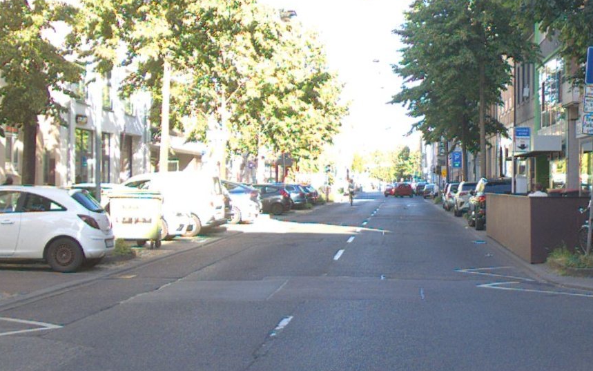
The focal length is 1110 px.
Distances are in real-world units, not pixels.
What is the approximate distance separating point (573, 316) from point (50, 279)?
402 inches

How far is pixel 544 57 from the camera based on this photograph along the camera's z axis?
51.6m

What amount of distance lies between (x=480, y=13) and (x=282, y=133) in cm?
1502

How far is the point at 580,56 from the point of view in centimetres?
2055

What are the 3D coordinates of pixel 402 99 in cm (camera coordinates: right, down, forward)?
(560, -431, 5863)

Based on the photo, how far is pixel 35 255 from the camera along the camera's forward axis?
2012 centimetres

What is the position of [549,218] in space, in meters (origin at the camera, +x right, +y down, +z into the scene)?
(4.94, 0.62, 21.47)

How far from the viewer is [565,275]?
61.4 ft

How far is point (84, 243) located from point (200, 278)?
86.2 inches

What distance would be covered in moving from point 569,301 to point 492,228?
1644cm

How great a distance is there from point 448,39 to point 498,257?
67.4 ft

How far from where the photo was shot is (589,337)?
37.5ft

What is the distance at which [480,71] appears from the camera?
46665 millimetres

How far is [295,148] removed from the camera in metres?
68.9

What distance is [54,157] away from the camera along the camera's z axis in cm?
4125

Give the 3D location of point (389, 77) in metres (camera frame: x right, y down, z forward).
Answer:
(4.98, -5.60, 60.11)

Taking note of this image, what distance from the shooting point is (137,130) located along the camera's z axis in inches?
2098
